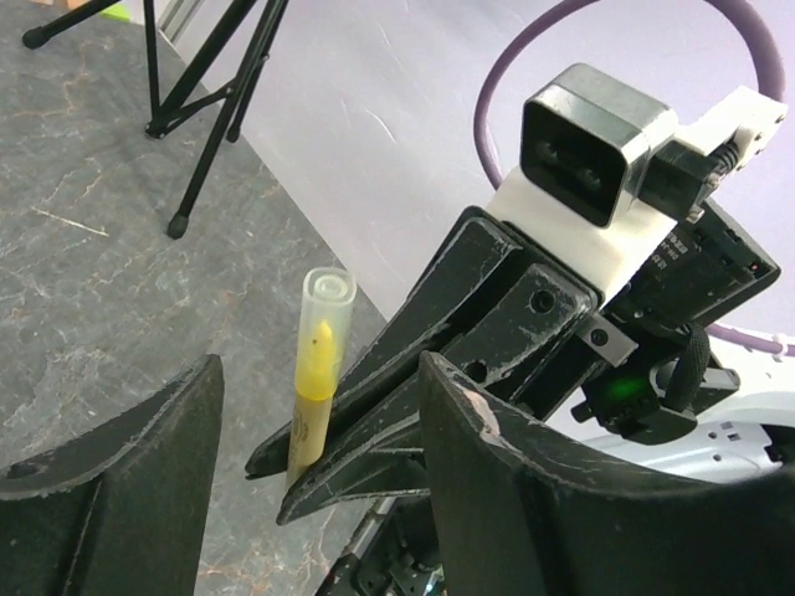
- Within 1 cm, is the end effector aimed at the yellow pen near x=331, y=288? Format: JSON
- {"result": false}
